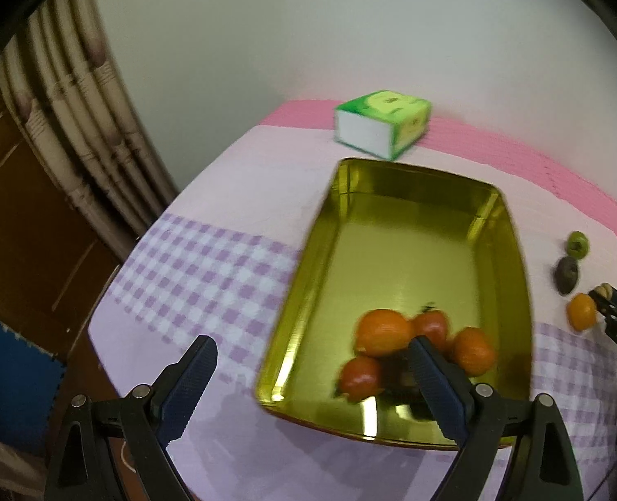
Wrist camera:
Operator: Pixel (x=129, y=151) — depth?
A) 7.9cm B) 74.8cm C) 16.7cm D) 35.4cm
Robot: B)
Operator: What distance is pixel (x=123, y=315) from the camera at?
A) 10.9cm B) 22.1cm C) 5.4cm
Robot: B)
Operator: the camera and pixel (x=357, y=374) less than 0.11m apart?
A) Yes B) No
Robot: B)
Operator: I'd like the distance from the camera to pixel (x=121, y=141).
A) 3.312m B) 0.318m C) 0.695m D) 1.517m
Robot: C)
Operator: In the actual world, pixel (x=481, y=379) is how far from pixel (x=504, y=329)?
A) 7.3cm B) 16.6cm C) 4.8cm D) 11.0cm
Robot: C)
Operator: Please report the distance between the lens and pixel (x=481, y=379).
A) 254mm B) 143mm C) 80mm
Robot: B)
